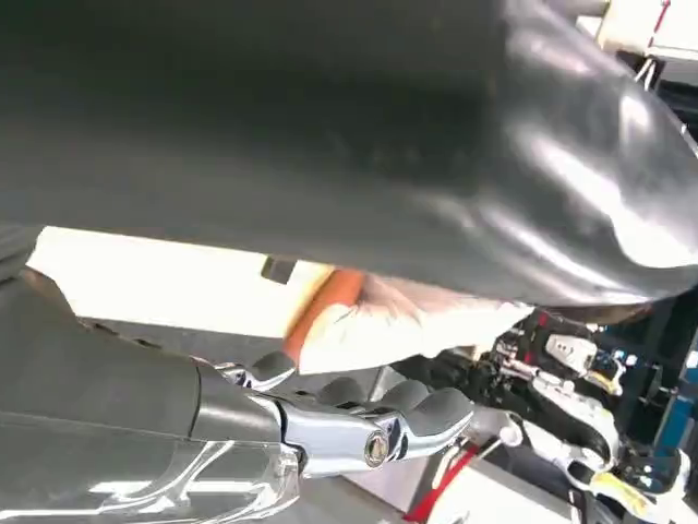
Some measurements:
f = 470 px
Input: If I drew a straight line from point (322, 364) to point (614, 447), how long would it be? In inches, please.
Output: about 56.3 inches
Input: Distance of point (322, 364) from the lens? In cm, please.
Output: about 69.4 centimeters
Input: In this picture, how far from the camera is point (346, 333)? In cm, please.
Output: about 68.2 centimeters
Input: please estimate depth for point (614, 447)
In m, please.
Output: about 1.628 meters
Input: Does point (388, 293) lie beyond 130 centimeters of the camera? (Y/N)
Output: N
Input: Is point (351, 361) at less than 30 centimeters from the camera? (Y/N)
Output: N
